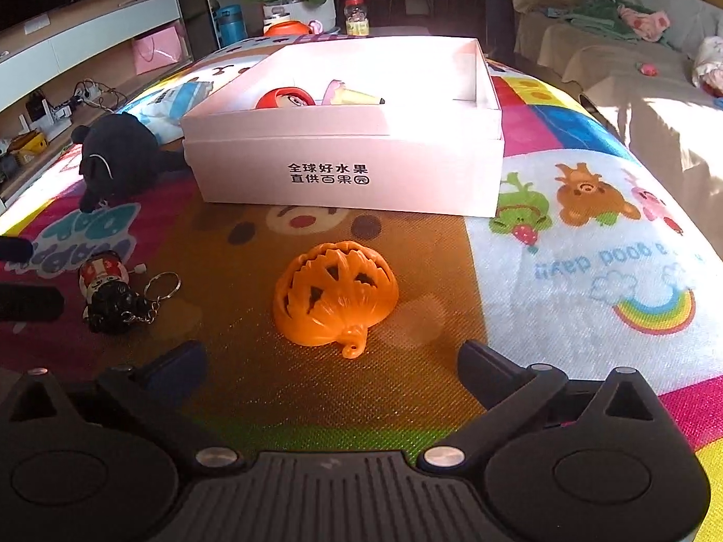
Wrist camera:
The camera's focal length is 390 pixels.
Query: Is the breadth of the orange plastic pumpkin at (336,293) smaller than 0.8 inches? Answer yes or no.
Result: No.
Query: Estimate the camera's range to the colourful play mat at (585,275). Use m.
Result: About 0.169 meters.
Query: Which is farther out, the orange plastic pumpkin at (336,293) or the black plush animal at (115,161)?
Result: It would be the black plush animal.
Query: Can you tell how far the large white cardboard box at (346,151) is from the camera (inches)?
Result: The camera is 8.4 inches from the large white cardboard box at (346,151).
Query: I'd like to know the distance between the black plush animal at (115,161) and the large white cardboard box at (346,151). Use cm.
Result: ~18.9 centimeters
